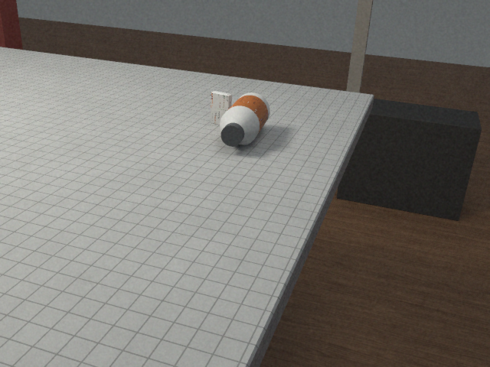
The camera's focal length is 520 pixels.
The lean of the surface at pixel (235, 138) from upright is 0°.
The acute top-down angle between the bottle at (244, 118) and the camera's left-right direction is 76°.
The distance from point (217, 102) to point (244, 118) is 11.2 cm.
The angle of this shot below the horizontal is 25°.
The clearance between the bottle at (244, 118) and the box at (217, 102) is 0.5 cm.
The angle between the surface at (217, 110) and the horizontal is 90°.
